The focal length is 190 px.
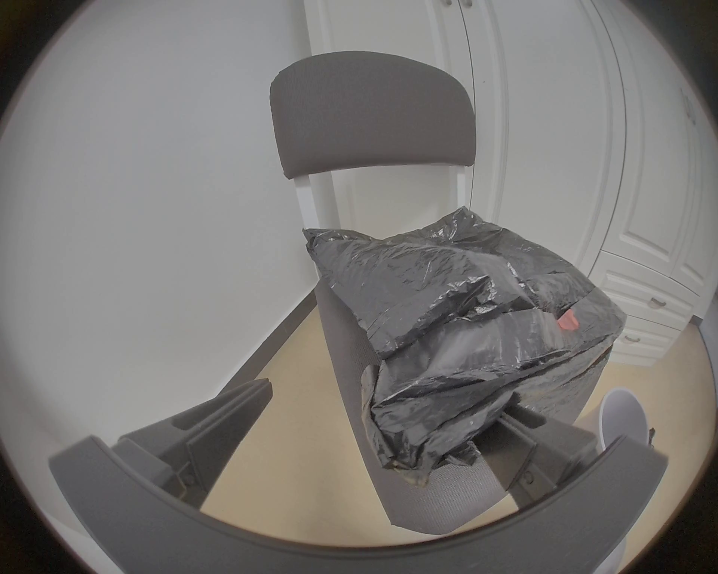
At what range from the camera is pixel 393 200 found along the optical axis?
519 millimetres

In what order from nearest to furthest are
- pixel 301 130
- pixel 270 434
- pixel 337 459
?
1. pixel 301 130
2. pixel 337 459
3. pixel 270 434

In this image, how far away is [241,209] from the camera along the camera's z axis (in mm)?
529

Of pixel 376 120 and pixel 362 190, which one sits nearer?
pixel 376 120

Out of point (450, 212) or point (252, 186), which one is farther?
point (252, 186)

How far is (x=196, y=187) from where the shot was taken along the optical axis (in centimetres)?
38.6

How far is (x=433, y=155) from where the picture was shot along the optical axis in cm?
29.8

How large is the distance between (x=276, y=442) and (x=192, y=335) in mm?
409

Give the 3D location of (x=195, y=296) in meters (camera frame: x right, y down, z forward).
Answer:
(-0.459, 0.027, 0.446)

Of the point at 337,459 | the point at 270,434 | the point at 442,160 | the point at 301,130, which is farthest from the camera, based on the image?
the point at 270,434

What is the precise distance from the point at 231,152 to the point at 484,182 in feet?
2.293

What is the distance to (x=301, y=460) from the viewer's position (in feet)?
1.384

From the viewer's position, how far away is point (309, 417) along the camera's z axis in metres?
0.528

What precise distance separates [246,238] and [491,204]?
28.22 inches

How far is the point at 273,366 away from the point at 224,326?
26.3 cm

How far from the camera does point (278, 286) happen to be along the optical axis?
0.727m

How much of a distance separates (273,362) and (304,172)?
2.333 ft

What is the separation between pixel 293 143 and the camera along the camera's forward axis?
0.223 m

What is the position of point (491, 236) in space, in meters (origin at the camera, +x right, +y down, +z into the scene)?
(0.248, -0.095, 0.310)

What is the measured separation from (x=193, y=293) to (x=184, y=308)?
0.051 m

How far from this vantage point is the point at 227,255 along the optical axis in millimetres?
520

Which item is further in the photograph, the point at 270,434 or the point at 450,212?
the point at 270,434

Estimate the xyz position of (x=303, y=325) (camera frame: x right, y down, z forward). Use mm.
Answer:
(-254, 175, 866)
